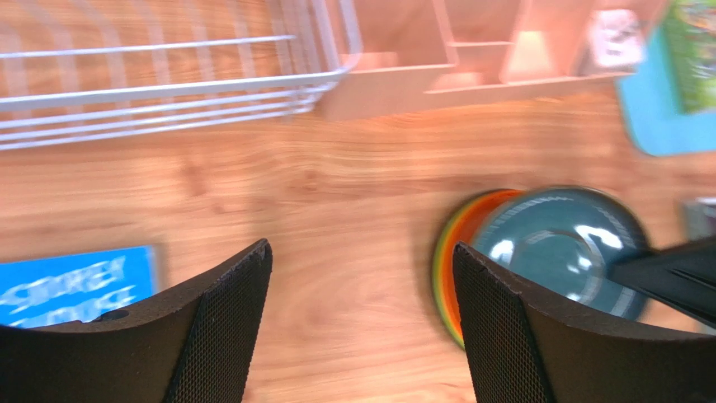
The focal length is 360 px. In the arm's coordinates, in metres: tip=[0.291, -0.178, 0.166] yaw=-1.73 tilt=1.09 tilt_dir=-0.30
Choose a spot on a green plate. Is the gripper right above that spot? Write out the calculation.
Green plate: at (439, 284)
Spot straight below the gripper: (313, 263)
Offset right in the image ≈ 0.102 m
Offset up in the image ≈ -0.017 m
Image right, in the arm's axes = (cos(yaw), sin(yaw)) = (cos(-1.73), sin(-1.73)) = (-0.159, -0.987)
Image up, in the arm's axes = (-sin(yaw), cos(yaw)) = (0.987, -0.159)
Move = offset right * image right + offset up * image up = 0.102 * (-0.159, -0.987) + (-0.017) * (0.987, -0.159) = (-0.033, -0.098) m
Goal = tip + move = (0.291, -0.178) + (-0.033, -0.098) = (0.258, -0.276) m
Length of the move = sqrt((-0.033)^2 + (-0.098)^2) = 0.103 m
Lined up (within 0.02 m)? 0.103 >= 0.02, so no
